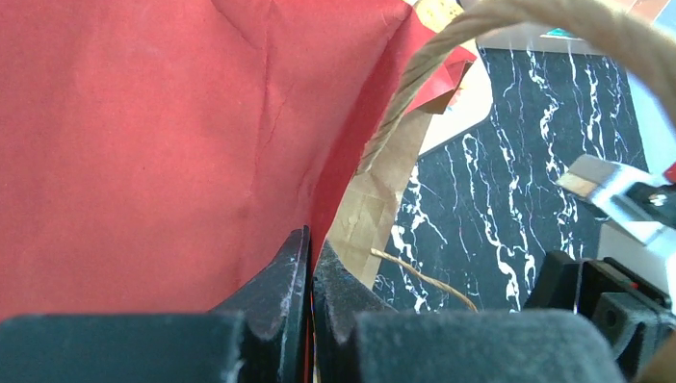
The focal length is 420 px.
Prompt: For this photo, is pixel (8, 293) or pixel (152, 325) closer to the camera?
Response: pixel (152, 325)

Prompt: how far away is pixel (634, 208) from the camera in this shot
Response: 206 millimeters

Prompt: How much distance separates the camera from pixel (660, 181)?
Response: 203 millimeters

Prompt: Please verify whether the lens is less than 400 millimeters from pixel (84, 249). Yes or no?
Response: yes

